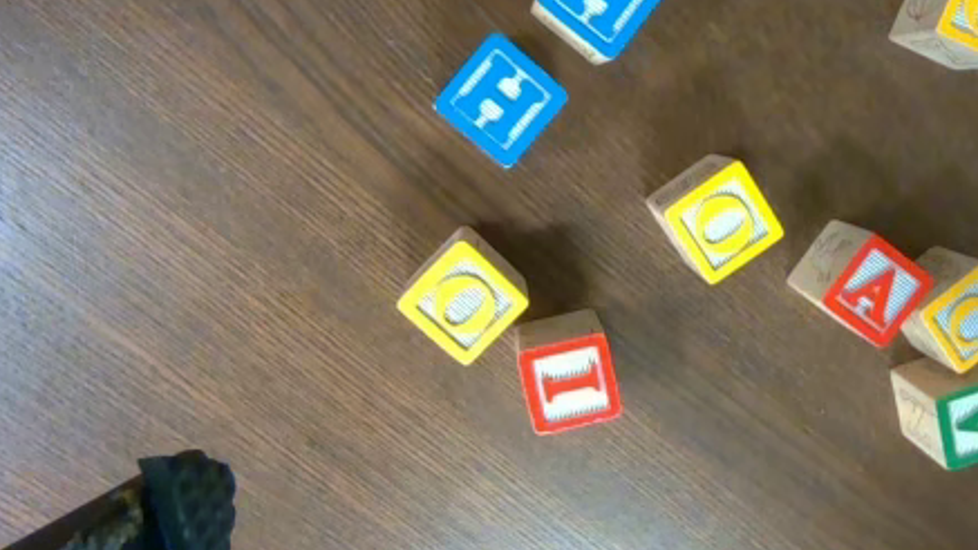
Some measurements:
fingertips—the red-lettered cube at 567,361 distance?
=> Roughly 14.1 centimetres
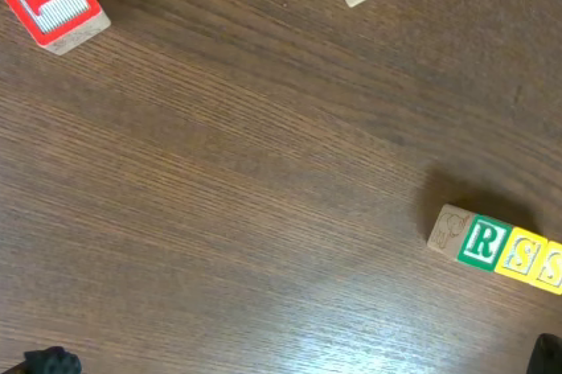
fingertips—the block at 56,7 distance?
=> Roughly 16.8 centimetres
